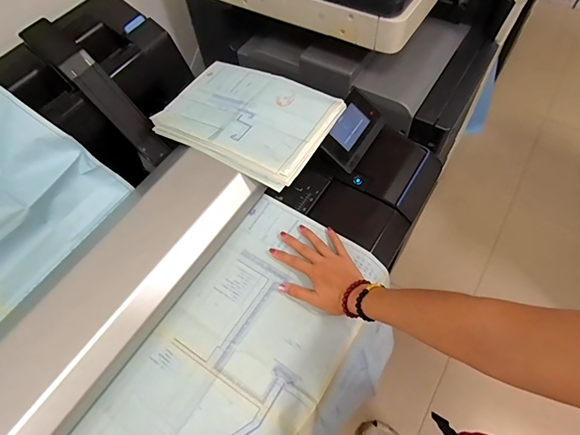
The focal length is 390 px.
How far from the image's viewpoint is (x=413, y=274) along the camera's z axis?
164.5 cm

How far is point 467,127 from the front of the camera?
6.501ft

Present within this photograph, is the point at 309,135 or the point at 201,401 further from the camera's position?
the point at 309,135

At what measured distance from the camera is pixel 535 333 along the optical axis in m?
0.312

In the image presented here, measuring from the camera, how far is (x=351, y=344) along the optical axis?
2.048ft

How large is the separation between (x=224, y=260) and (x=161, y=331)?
151 millimetres

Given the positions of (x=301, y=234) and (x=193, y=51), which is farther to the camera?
(x=193, y=51)

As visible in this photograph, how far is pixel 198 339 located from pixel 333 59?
2.408 feet

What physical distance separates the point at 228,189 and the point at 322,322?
27.7cm

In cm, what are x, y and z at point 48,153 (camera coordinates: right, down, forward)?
(-40.3, -10.7, 64.6)

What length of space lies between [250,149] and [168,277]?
256 mm

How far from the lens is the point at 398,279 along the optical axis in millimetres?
1618

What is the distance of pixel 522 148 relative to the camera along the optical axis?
6.634ft

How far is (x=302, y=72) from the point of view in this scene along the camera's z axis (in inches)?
38.91

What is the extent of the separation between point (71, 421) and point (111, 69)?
2.104 feet

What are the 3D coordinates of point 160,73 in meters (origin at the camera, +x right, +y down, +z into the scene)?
(-0.279, -0.312, 0.837)

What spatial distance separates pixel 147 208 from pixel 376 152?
45.9 cm

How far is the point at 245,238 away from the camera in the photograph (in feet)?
2.273

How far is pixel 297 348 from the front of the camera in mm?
592

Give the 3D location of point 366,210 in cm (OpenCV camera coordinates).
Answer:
(14.6, -1.4, 73.6)

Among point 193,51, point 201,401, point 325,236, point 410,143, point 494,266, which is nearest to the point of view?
point 201,401

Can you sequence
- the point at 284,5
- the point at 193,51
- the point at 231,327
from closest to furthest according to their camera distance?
the point at 231,327
the point at 284,5
the point at 193,51
